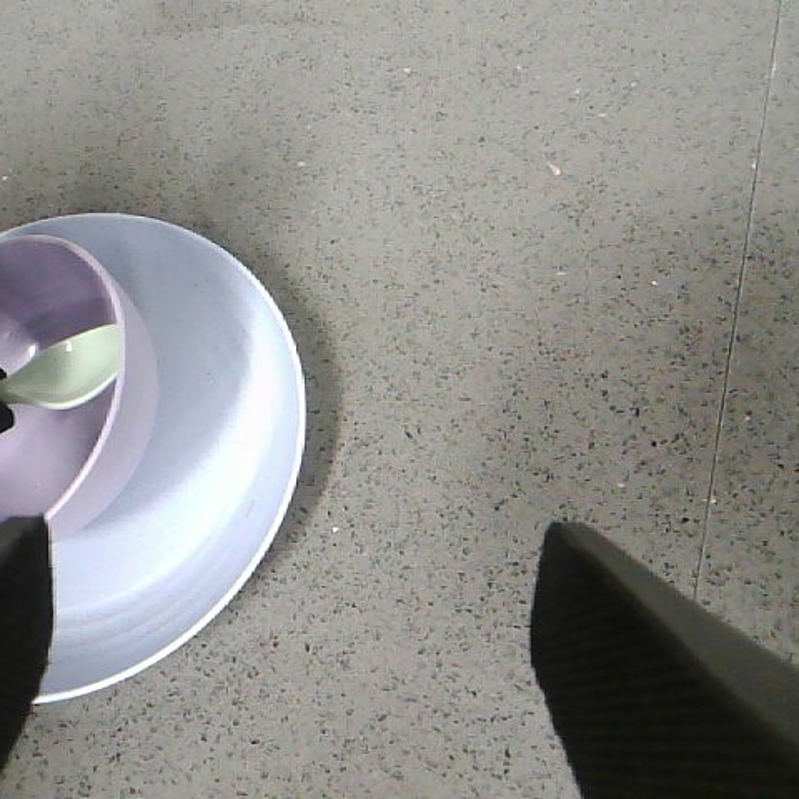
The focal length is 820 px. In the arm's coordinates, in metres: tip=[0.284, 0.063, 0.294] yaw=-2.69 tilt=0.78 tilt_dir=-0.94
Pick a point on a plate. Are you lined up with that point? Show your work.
Plate: at (158, 565)
Where the gripper would land, going straight down: (387, 669)
Error right in the picture ~ -0.094 m
Error up in the picture ~ 0.040 m
Picture right, in the arm's axes = (cos(yaw), sin(yaw)) = (cos(-2.69), sin(-2.69)) = (-0.900, -0.436)
Picture up, in the arm's axes = (-sin(yaw), cos(yaw)) = (0.436, -0.900)
Move = error right * picture right + error up * picture up = -0.094 * (-0.900, -0.436) + 0.040 * (0.436, -0.900) = (0.102, 0.005) m
Goal = tip + move = (0.284, 0.063) + (0.102, 0.005) = (0.386, 0.068) m
Length of the move = sqrt(0.102**2 + 0.005**2) = 0.102 m
Lined up (within 0.02 m)? 0.102 >= 0.02, so no
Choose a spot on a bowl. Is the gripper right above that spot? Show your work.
Bowl: at (25, 292)
Where the gripper would land, going straight down: (387, 669)
Error right in the picture ~ -0.160 m
Error up in the picture ~ 0.162 m
Picture right, in the arm's axes = (cos(yaw), sin(yaw)) = (cos(-2.69), sin(-2.69)) = (-0.900, -0.436)
Picture up, in the arm's axes = (-sin(yaw), cos(yaw)) = (0.436, -0.900)
Move = error right * picture right + error up * picture up = -0.160 * (-0.900, -0.436) + 0.162 * (0.436, -0.900) = (0.215, -0.076) m
Goal = tip + move = (0.284, 0.063) + (0.215, -0.076) = (0.499, -0.013) m
Length of the move = sqrt(0.215**2 + (-0.076)**2) = 0.228 m
Lined up (within 0.02 m)? 0.228 >= 0.02, so no
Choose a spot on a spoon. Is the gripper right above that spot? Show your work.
Spoon: at (70, 373)
Where the gripper would land, going straight down: (387, 669)
Error right in the picture ~ -0.127 m
Error up in the picture ~ 0.114 m
Picture right, in the arm's axes = (cos(yaw), sin(yaw)) = (cos(-2.69), sin(-2.69)) = (-0.900, -0.436)
Picture up, in the arm's axes = (-sin(yaw), cos(yaw)) = (0.436, -0.900)
Move = error right * picture right + error up * picture up = -0.127 * (-0.900, -0.436) + 0.114 * (0.436, -0.900) = (0.164, -0.047) m
Goal = tip + move = (0.284, 0.063) + (0.164, -0.047) = (0.448, 0.016) m
Length of the move = sqrt(0.164**2 + (-0.047)**2) = 0.171 m
Lined up (within 0.02 m)? 0.171 >= 0.02, so no
